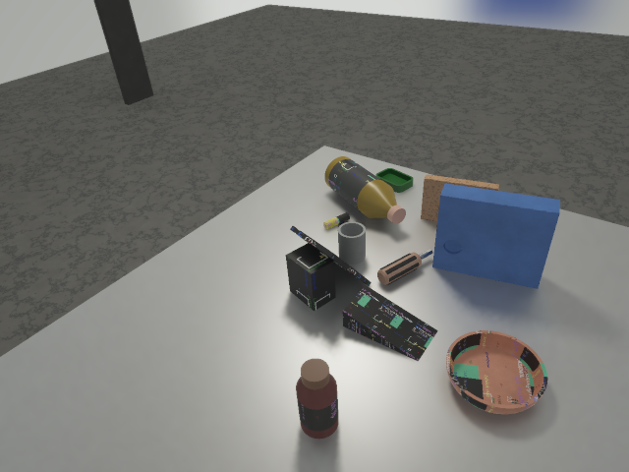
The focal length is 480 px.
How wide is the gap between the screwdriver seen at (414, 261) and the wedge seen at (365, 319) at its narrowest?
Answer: 1.5 inches.
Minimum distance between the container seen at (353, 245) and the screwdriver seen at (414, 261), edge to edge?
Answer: 1.9 inches.
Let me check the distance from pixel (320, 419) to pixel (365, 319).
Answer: 6.7 inches.
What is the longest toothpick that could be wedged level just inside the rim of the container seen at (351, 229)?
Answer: 1.4 inches.
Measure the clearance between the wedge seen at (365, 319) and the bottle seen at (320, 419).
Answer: 4.5 inches.
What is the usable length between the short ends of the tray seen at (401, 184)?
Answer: 2.4 inches.
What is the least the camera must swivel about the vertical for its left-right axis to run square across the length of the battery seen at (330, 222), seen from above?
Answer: 58°.
